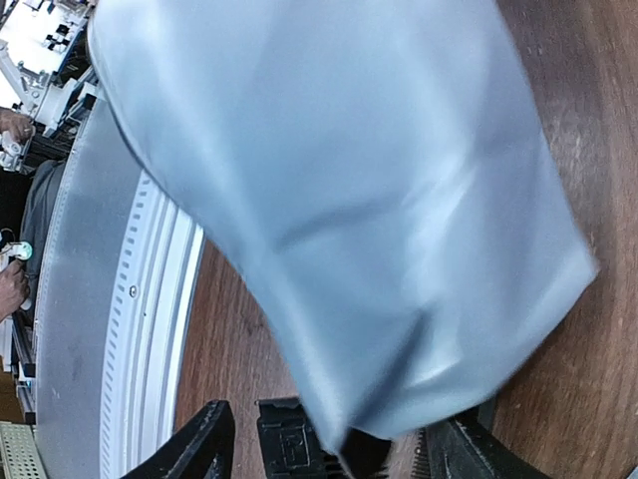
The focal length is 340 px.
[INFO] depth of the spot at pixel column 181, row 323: 21 cm
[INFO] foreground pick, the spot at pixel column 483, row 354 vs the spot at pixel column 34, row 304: the spot at pixel column 483, row 354
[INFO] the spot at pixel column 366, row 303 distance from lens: 6 cm
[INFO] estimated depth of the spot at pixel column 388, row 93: 6 cm
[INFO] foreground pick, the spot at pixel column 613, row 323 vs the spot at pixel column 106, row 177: the spot at pixel column 613, row 323
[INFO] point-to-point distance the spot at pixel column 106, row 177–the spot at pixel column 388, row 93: 41 cm
